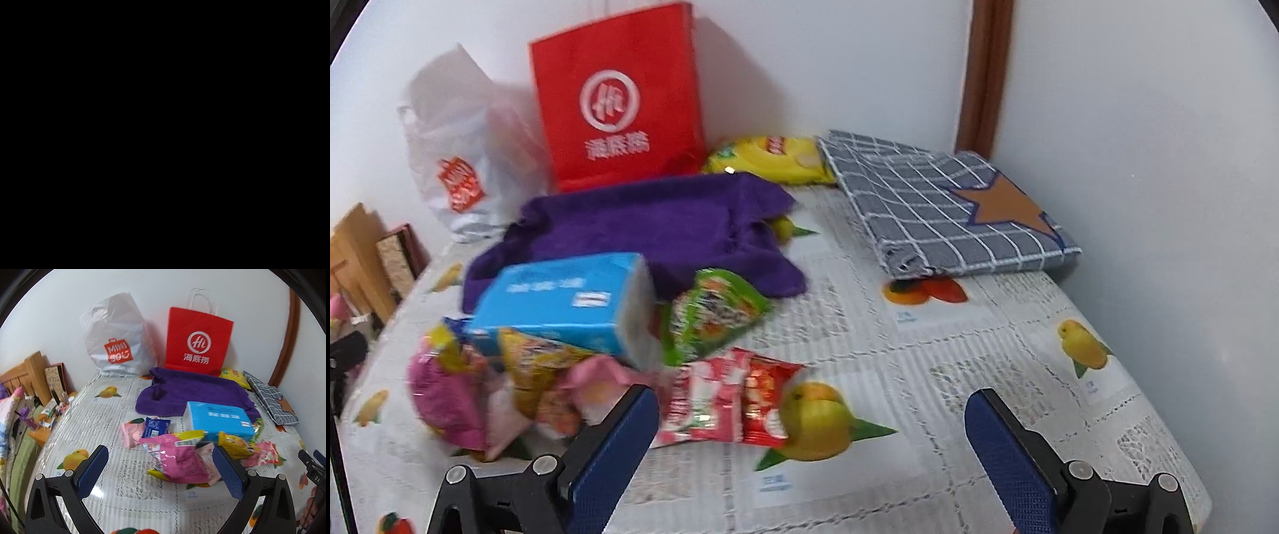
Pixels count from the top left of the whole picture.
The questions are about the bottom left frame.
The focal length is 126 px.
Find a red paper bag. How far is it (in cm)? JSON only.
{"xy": [198, 338], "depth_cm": 37.1}
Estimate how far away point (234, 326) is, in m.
0.397
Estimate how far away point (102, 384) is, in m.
0.403
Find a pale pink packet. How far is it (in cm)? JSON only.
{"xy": [131, 434], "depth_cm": 23.5}
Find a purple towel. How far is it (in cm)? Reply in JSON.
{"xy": [195, 393], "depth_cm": 39.9}
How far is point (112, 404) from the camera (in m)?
0.329
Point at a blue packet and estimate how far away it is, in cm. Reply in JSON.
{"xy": [155, 426], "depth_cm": 24.1}
